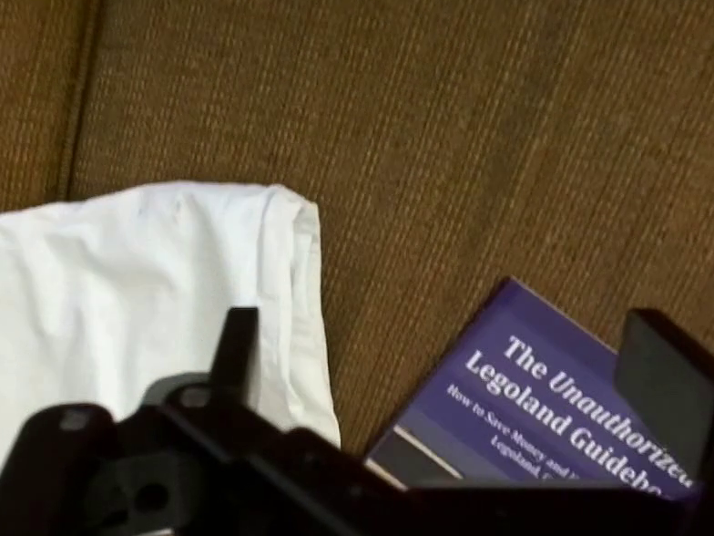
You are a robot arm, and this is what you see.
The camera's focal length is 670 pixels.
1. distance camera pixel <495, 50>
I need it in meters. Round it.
Somewhere near 0.34m.
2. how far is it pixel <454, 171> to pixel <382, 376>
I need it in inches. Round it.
I get 5in.
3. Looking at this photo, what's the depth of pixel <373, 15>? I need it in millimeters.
The camera is 342mm from pixel <373, 15>.
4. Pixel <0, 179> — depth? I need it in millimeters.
Its depth is about 369mm.
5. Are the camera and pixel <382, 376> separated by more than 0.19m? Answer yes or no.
yes
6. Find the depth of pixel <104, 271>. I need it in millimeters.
About 367mm.
